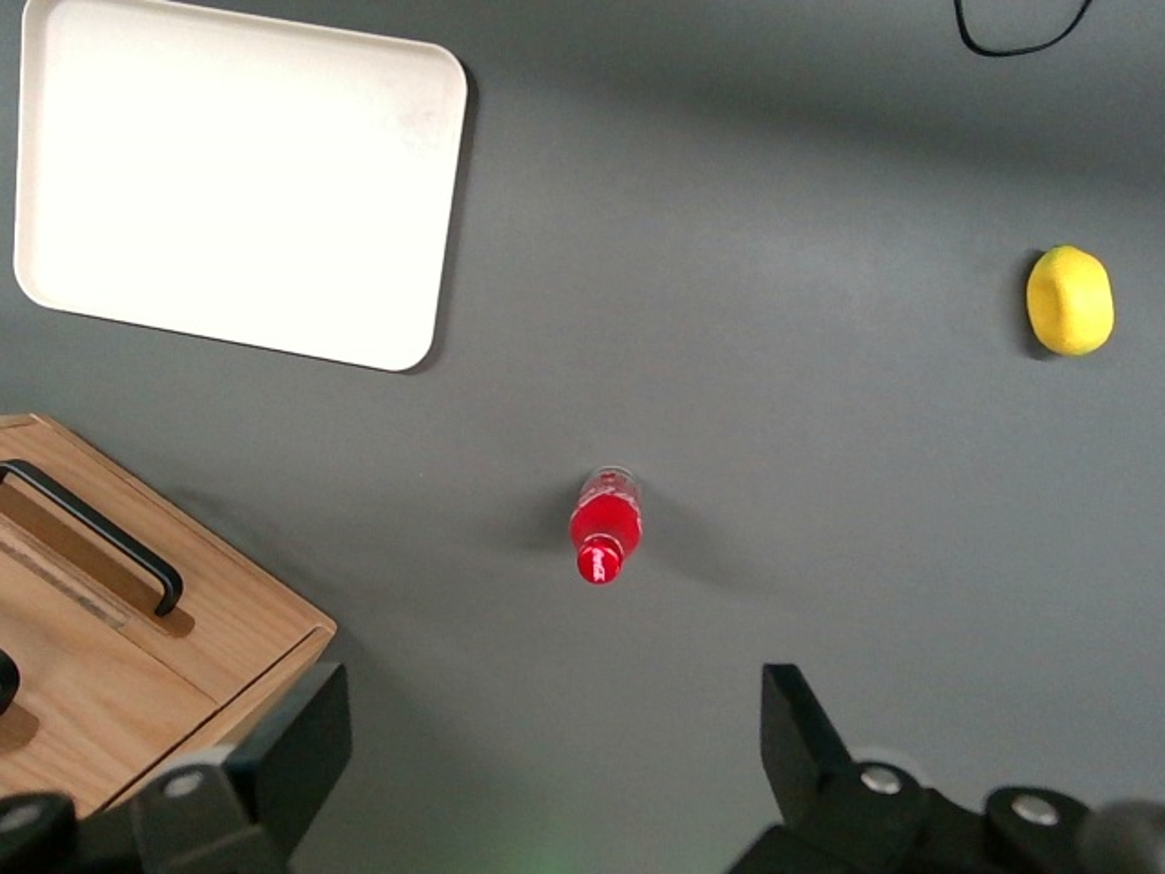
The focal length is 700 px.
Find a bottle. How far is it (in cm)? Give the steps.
Pixel: (605, 519)
Edges: (570, 525), (641, 525)
Size in the image = 641 − 570 = 71 px
Actual size ≈ 5.1 cm
Depth = focal length × actual size ÷ size in the image = 700 × 5.1 ÷ 71 = 50.3 cm
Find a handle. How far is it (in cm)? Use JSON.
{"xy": [172, 583], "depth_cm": 52.0}
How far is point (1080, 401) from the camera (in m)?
0.588
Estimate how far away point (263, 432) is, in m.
0.638
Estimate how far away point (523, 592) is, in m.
0.645
